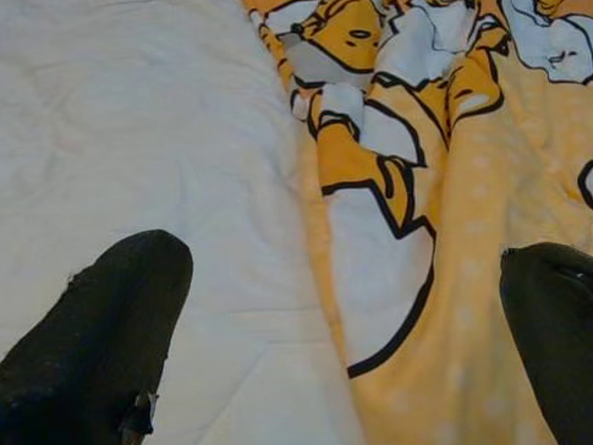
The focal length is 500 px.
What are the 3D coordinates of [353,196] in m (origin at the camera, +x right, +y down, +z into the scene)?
(0.035, -0.015, 0.306)

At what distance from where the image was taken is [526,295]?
3.58 inches

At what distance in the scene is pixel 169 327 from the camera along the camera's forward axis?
92 mm

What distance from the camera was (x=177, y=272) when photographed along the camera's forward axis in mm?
96

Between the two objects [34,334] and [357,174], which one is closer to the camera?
[34,334]

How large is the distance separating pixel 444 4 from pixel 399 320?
16.36 inches

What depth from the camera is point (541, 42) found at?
1.574 feet

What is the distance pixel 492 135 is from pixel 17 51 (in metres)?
0.463

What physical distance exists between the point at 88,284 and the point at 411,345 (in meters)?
0.199

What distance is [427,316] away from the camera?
0.831ft

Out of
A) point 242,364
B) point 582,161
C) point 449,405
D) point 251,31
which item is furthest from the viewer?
point 251,31

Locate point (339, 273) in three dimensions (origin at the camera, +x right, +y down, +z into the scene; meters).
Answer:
(0.024, 0.029, 0.284)

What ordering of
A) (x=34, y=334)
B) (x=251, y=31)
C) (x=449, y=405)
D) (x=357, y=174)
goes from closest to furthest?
(x=34, y=334)
(x=449, y=405)
(x=357, y=174)
(x=251, y=31)

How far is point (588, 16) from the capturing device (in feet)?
1.730

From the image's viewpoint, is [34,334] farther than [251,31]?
No

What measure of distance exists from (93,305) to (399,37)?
43.0cm

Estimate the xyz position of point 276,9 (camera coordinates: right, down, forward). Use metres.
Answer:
(-0.022, -0.236, 0.556)

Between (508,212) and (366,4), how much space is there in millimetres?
319

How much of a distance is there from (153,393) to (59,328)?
0.023m

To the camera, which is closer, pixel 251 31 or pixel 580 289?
pixel 580 289

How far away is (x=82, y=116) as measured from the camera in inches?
16.87

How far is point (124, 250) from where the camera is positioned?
3.44 inches

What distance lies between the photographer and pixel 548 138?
36.5 centimetres
